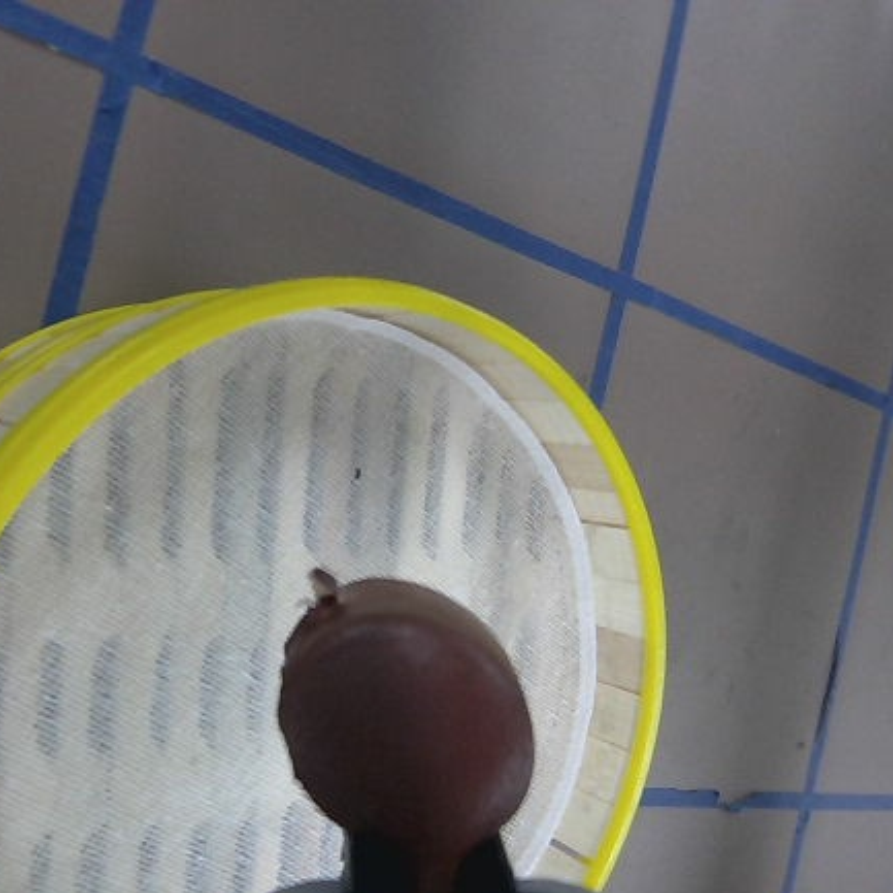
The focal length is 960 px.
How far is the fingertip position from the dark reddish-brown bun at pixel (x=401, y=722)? Around 4 cm
